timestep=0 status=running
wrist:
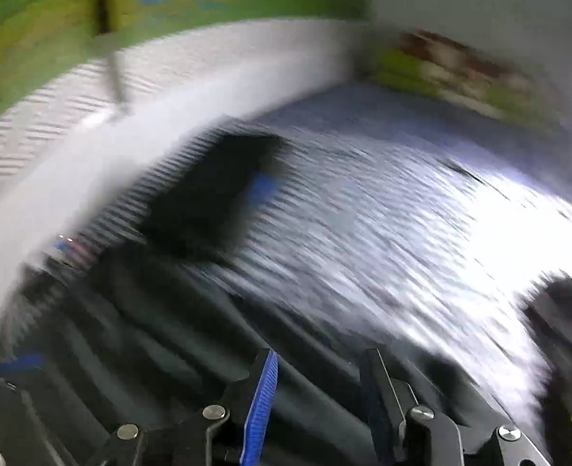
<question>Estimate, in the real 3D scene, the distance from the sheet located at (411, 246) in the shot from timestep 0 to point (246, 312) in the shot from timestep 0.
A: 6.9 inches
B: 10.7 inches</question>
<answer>B</answer>
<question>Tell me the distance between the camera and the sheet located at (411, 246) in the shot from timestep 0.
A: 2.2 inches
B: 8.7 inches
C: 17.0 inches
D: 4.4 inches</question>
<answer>C</answer>
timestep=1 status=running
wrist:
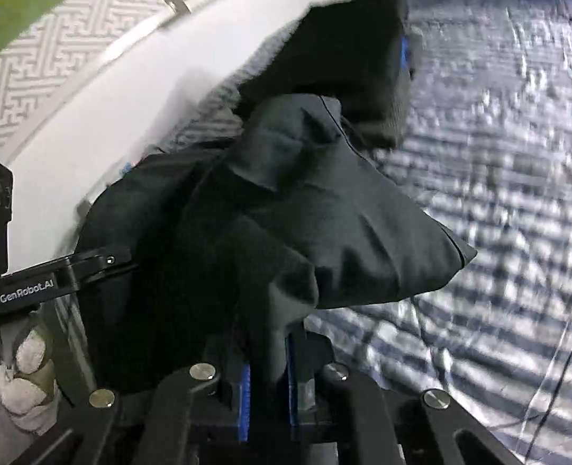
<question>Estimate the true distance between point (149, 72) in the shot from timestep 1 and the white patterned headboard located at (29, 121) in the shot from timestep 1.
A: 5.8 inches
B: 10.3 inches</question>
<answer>B</answer>
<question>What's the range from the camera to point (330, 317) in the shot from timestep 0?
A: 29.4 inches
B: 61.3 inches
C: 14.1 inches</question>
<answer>C</answer>
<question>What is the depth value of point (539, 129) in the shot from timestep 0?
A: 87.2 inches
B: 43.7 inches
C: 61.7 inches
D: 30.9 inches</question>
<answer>D</answer>
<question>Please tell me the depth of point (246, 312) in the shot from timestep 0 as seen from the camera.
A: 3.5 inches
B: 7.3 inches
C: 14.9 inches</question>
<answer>C</answer>
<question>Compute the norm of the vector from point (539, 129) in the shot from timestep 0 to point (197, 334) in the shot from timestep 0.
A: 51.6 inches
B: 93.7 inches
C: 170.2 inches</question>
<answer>A</answer>
